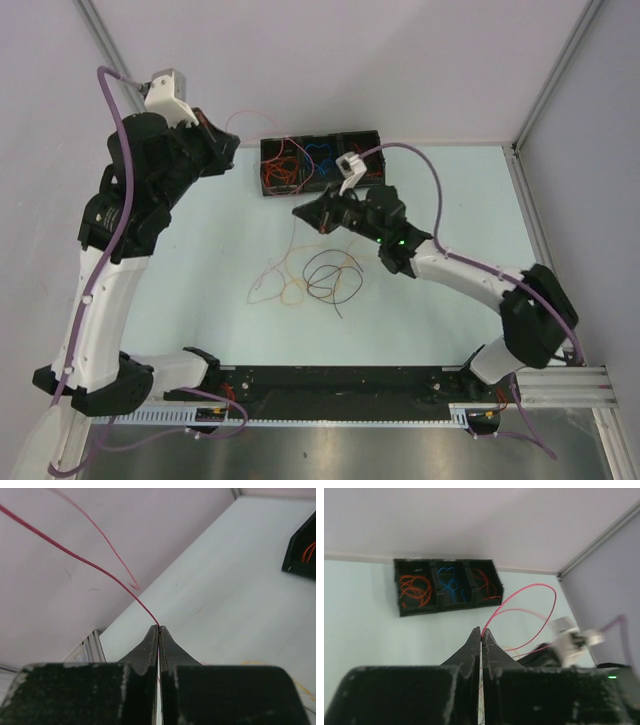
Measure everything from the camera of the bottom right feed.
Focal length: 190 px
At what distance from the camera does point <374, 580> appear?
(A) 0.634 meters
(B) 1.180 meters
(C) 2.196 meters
(A)
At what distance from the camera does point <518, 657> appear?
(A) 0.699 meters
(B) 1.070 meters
(A)
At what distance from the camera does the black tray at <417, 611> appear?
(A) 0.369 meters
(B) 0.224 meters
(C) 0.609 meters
(C)
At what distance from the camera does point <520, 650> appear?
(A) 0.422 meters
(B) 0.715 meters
(B)
